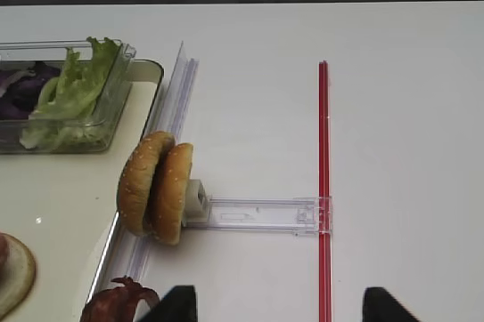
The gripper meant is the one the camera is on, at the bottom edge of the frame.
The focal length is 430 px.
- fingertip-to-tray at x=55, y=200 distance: 38 centimeters
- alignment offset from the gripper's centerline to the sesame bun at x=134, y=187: Left: 11 centimeters, down: 4 centimeters
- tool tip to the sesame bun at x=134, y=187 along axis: 21 centimeters
